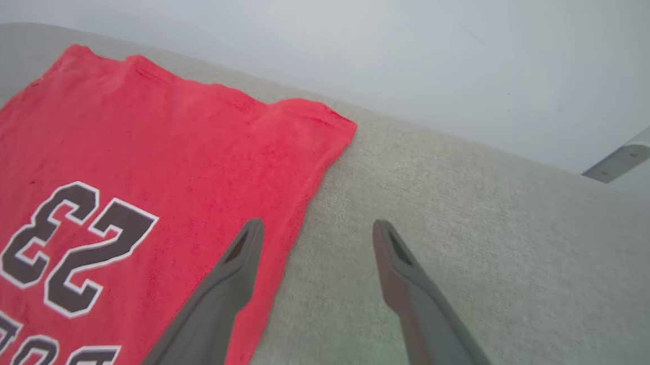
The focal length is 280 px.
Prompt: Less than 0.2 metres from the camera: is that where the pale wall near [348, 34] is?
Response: No

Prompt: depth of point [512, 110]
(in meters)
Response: 0.37 metres

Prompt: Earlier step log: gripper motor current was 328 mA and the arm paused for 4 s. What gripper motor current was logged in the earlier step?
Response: The logged gripper motor current was 328 mA.

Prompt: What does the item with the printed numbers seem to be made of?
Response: It seems to be made of soft fabric.

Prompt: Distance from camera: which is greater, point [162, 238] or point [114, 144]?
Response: Point [114, 144]

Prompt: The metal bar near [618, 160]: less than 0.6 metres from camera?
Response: Yes

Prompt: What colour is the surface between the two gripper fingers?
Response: The surface between the fingers is grey.

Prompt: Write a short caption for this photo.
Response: Gripper over a numbered garment

